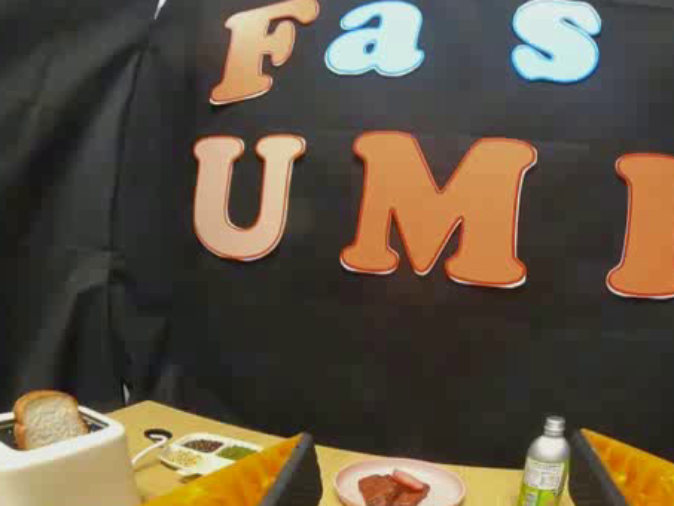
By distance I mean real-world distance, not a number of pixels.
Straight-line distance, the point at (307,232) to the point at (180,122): 533 mm.
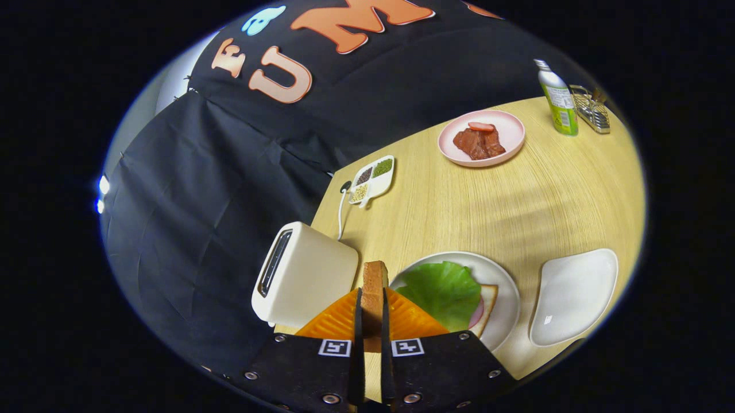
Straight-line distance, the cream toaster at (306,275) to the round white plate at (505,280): 279 mm.
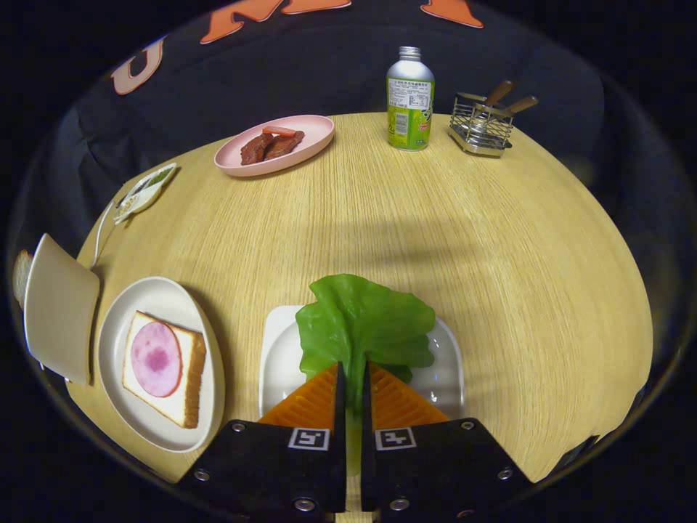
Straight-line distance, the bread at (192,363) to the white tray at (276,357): 68 mm.
